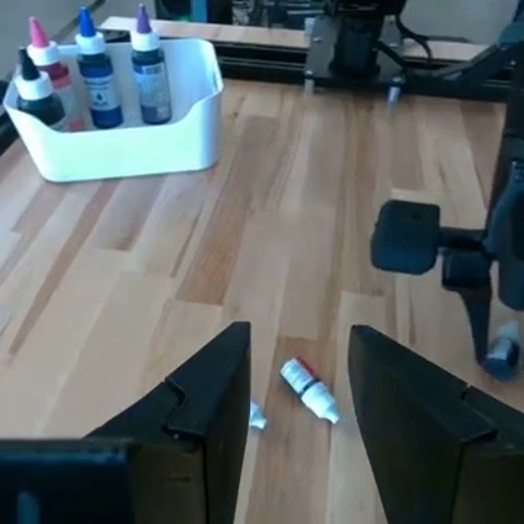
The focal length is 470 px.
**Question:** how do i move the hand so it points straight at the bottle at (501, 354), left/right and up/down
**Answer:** Right: 150 mm, down: 110 mm.

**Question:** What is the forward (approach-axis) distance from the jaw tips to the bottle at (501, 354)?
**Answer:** Around 184 mm.

